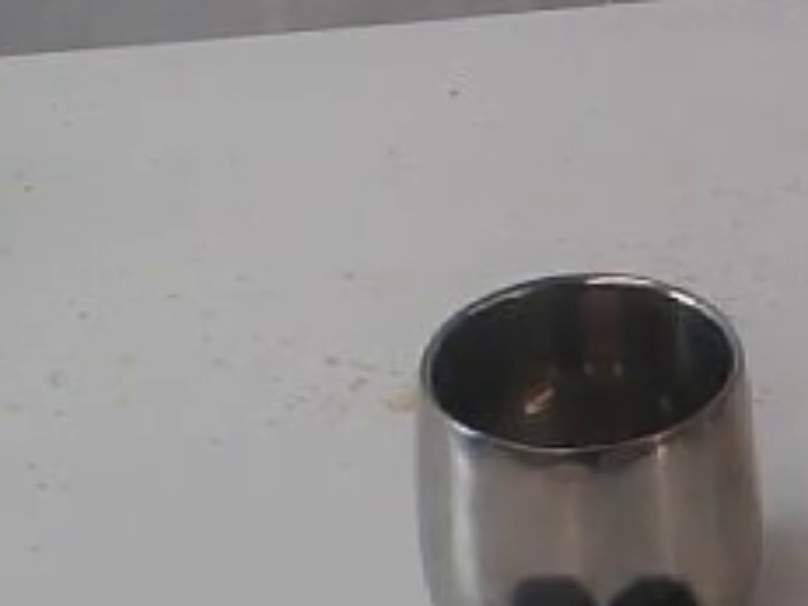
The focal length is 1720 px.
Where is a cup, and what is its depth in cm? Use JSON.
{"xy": [592, 460], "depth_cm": 32.7}
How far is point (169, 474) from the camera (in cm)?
45.5
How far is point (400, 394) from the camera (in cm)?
48.1
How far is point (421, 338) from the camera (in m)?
0.506
